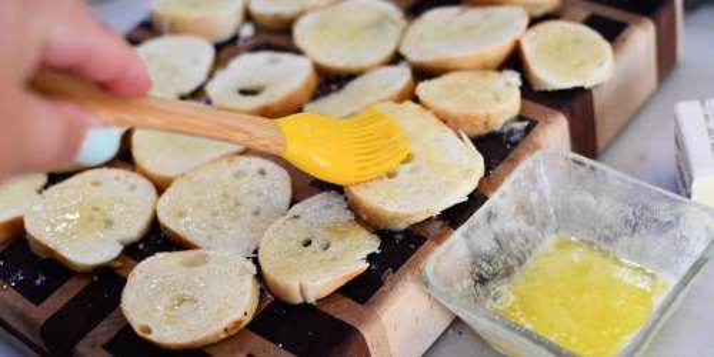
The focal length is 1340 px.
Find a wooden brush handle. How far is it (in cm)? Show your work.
Location: (164, 113)
Opposite edges: (30, 82), (284, 142)
Span in the image = sqrt((284 - 30)**2 + (142 - 82)**2) = 261 px
Physical span ~ 9.9 cm
Distance from the camera = focal length * physical span / span in the image = 1340 * 9.9 / 261 = 50.8 cm
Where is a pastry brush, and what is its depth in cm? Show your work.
Location: (256, 133)
Opposite edges: (30, 84), (404, 156)
Span in the image = sqrt((404 - 30)**2 + (156 - 84)**2) = 381 px
Physical span ~ 16.4 cm
Distance from the camera = focal length * physical span / span in the image = 1340 * 16.4 / 381 = 57.7 cm
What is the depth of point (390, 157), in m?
0.606
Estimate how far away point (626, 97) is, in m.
0.682
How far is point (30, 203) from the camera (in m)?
0.645
